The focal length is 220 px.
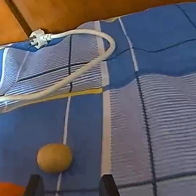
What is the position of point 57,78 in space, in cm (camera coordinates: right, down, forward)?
(-4.9, -2.4, 26.7)

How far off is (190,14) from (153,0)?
82 mm

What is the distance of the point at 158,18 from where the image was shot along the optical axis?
0.292 meters

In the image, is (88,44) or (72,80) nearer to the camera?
(72,80)

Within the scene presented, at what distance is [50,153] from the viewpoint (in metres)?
0.174

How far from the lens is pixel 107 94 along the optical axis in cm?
22.5

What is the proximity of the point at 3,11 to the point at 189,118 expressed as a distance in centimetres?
34.2

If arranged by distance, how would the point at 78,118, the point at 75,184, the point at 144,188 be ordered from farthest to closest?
the point at 78,118 > the point at 75,184 > the point at 144,188

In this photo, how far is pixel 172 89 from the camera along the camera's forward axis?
20.1 cm

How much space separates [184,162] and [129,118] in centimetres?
6.5

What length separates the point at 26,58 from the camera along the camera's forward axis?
35.0cm

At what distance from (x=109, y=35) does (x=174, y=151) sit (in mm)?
182

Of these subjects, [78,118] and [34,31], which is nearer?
[78,118]

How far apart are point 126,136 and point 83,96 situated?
2.86 inches

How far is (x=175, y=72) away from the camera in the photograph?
0.215m

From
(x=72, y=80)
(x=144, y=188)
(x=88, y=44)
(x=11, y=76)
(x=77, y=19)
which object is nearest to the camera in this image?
(x=144, y=188)

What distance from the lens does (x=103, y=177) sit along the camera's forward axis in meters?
0.110

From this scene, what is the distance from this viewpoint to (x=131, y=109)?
0.656 feet

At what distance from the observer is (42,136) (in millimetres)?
211

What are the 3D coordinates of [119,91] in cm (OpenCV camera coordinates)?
(2.1, -0.6, 22.2)

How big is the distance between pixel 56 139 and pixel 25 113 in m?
0.058

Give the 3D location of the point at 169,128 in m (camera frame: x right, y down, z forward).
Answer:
(0.058, 0.024, 0.173)

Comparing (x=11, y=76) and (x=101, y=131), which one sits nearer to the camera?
(x=101, y=131)
